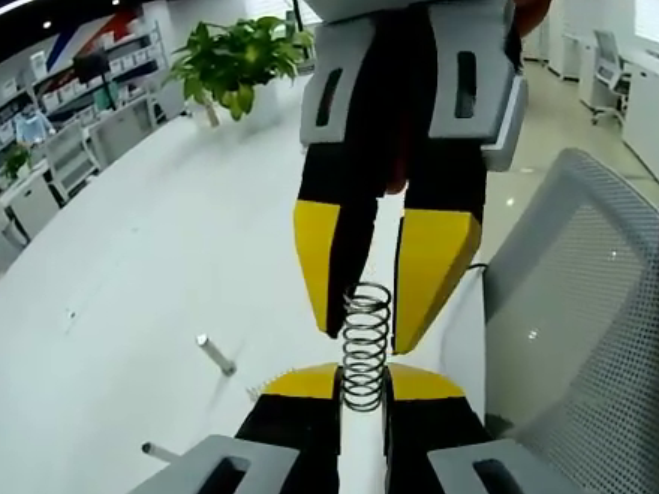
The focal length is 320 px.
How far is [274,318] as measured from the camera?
1.098 ft

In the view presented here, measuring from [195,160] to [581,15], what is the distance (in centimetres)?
466.2

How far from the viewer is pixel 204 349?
0.261 metres

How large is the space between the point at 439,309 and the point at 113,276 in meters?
0.548

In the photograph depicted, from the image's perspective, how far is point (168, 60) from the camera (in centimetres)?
528.6

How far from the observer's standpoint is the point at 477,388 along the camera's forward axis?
23.0cm

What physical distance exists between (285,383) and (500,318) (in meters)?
0.273

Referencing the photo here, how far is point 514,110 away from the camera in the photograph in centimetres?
7.8

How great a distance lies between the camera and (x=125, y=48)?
168.33 inches

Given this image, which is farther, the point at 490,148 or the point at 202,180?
the point at 202,180

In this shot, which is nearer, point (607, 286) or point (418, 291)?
point (418, 291)

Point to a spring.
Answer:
(364, 346)

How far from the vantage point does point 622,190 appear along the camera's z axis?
5.95 inches

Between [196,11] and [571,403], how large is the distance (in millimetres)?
7568

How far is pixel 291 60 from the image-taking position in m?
0.721

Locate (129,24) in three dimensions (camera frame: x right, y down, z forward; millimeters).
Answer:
(-4172, -4179, 4165)

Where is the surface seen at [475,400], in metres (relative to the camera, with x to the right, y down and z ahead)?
(0.117, 0.131, 0.222)

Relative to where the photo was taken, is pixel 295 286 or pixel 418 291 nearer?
pixel 418 291
